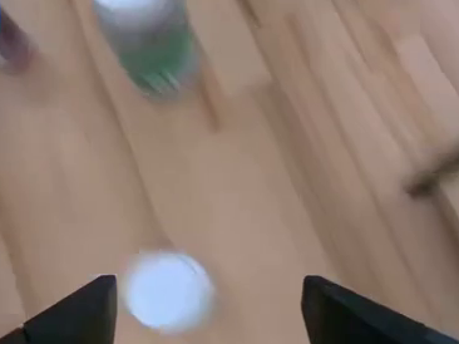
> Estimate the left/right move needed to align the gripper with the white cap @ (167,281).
1.6 cm to the left
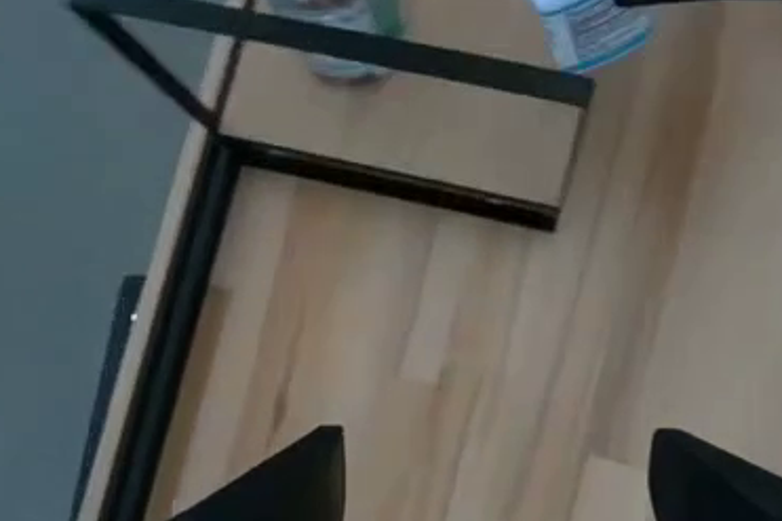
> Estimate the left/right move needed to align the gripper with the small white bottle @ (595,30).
5.5 cm to the right
